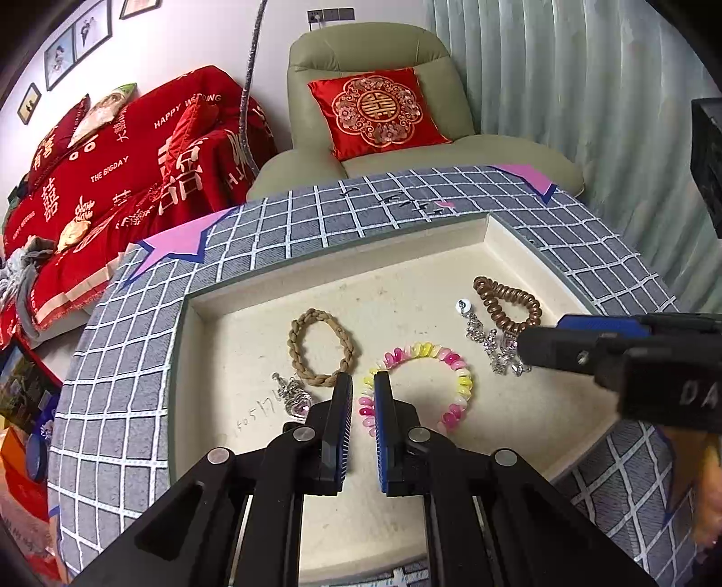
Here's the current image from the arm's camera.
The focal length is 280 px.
the grey grid cloth at column 135, row 361 observed depth = 0.197 m
farthest of the silver charm at column 293, row 398 and the spot at column 584, row 334 = the silver charm at column 293, row 398
the spot at column 358, row 418 distance from viewpoint = 0.155 m
depth offset the spot at column 249, row 225 relative to the spot at column 445, row 375 = 0.161 m
